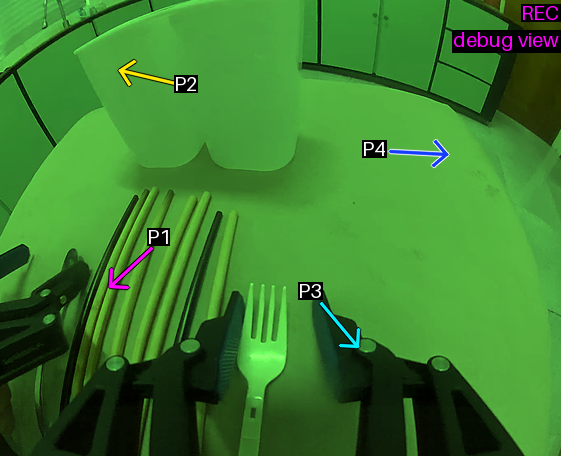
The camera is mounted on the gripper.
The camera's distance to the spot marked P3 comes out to 75 mm.
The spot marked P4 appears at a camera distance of 188 mm.
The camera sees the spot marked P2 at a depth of 113 mm.
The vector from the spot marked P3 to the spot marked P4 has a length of 200 mm.
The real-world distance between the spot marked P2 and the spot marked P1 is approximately 139 mm.
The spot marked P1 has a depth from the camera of 129 mm.
